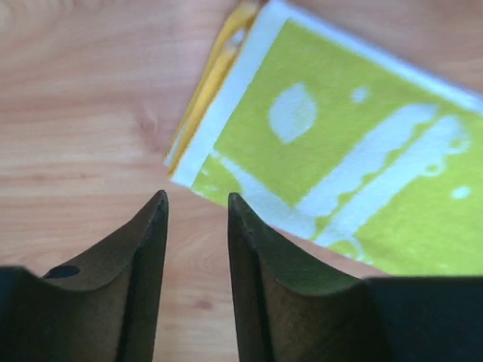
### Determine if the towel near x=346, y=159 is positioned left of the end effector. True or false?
false

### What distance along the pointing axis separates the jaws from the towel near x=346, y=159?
75 mm

